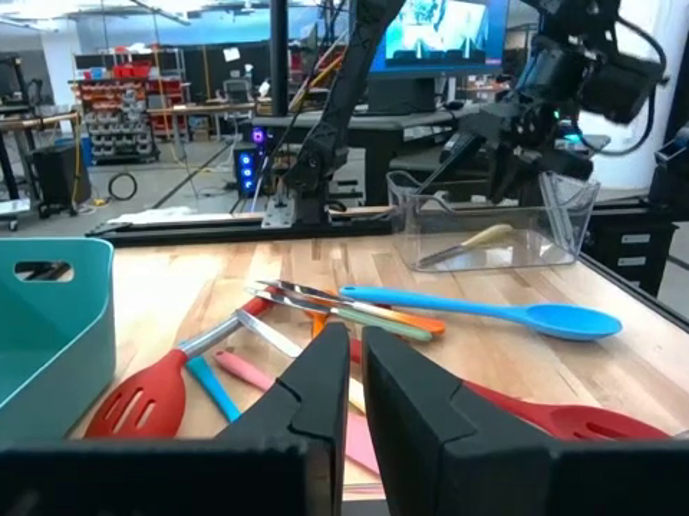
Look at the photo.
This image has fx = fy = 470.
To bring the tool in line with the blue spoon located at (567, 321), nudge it right.
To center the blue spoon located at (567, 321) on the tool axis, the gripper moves 9.9 inches right and 6.4 inches down.
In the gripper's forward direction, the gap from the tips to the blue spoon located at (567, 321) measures 12.9 inches.
